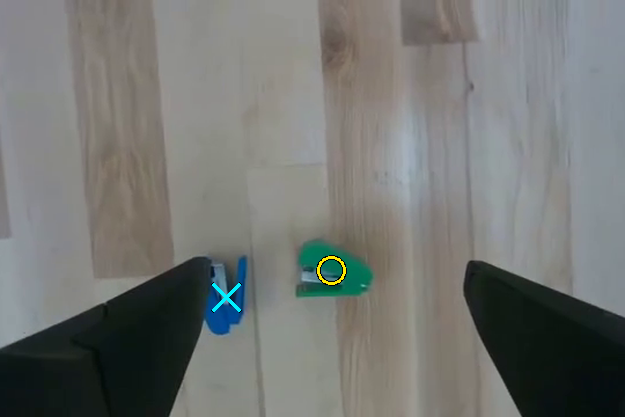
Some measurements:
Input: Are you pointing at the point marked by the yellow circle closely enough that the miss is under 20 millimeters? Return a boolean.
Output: False
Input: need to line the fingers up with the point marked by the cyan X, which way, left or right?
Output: Left
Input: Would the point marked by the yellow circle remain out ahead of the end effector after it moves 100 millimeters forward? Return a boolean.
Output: False
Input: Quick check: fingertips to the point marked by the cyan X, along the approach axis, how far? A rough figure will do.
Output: Around 70 millimeters
